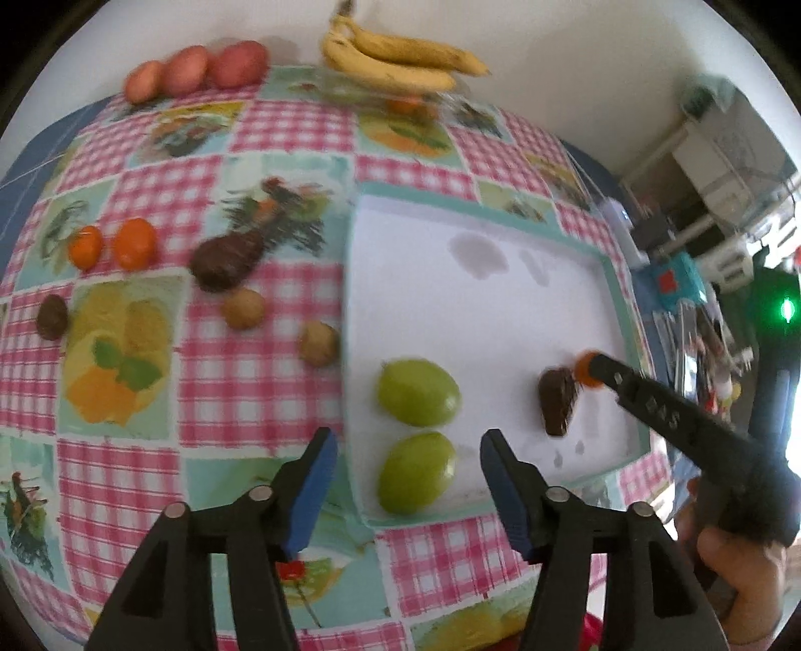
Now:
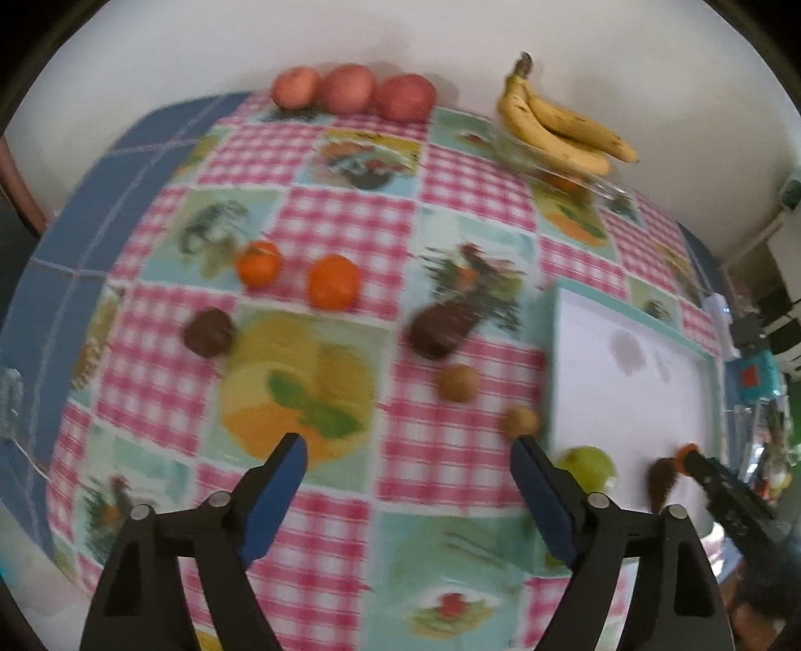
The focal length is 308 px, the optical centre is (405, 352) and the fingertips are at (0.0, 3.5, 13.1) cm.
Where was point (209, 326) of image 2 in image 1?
[46, 312]
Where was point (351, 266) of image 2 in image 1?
[147, 225]
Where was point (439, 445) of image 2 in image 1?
[234, 380]
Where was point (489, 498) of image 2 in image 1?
[296, 433]
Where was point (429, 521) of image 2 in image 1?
[236, 465]
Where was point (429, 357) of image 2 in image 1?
[217, 292]
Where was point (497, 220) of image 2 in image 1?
[308, 150]
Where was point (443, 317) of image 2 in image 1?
[216, 247]
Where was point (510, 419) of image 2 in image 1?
[308, 341]
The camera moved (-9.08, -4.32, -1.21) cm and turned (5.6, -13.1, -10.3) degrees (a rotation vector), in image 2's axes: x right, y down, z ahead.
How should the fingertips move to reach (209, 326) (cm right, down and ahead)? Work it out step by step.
In image 1: (46, 312)
Lens distortion: too large to triangulate
Estimated depth ~ 17.0 cm
Right of the camera ~ -12.7 cm
Down from the camera ~ -1.7 cm
Offset = (right, down, depth) - fingertips = (-12.7, -1.7, 17.0) - (0.0, 3.5, 13.1) = (-12.7, -5.2, 3.9) cm
Between the fingers? no
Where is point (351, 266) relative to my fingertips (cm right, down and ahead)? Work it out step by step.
In image 1: (147, 225)
Lens distortion: too large to triangulate
Estimated depth ~ 20.2 cm
Right of the camera ~ -3.7 cm
Down from the camera ~ -5.9 cm
Offset = (right, down, depth) - fingertips = (-3.7, -5.9, 20.2) - (0.0, 3.5, 13.1) = (-3.7, -9.4, 7.1) cm
Between the fingers? no
